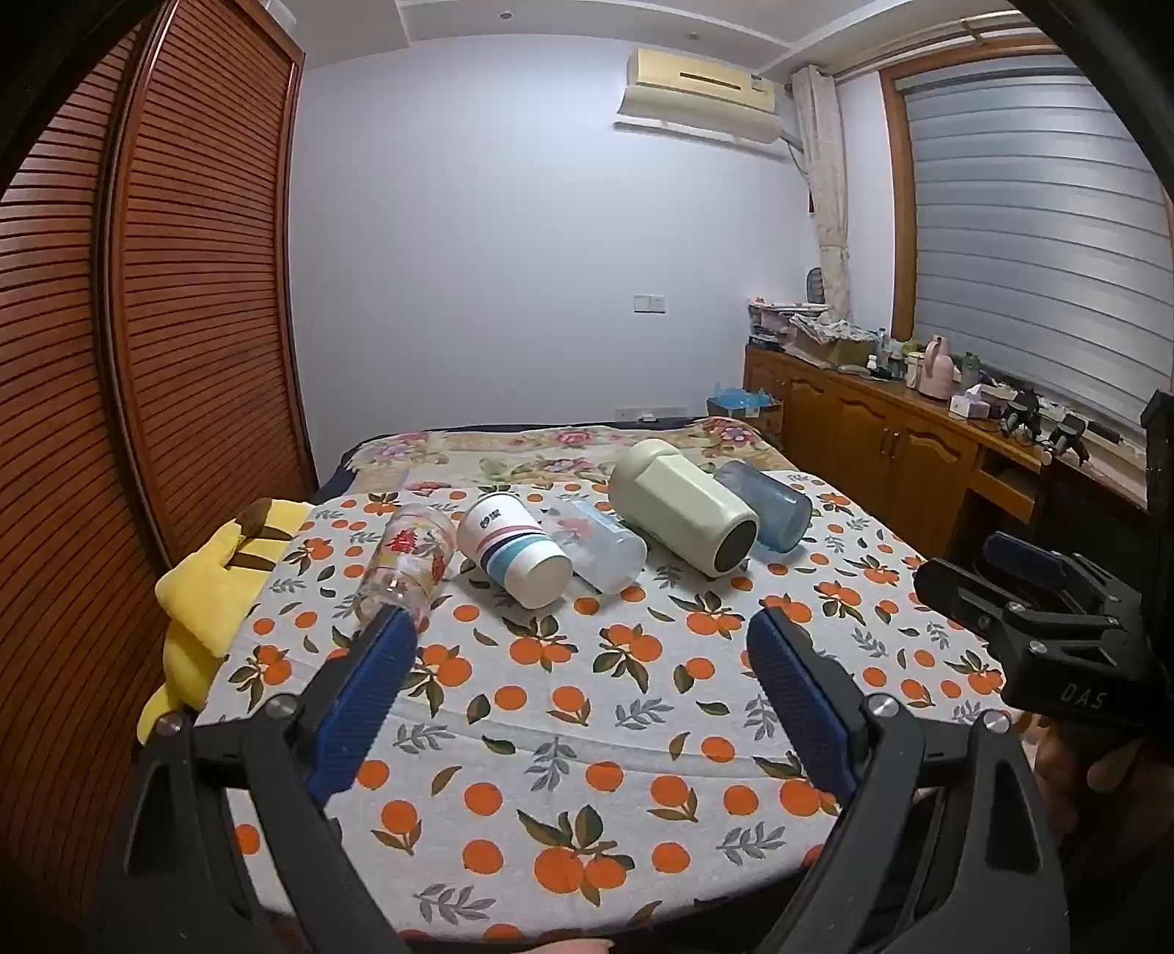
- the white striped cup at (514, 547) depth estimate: 33.6cm.
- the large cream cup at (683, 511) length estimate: 15.0cm.
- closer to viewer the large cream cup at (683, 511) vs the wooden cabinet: The large cream cup.
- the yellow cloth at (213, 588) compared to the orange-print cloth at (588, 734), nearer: The orange-print cloth.
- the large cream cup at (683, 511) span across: 7.6cm.
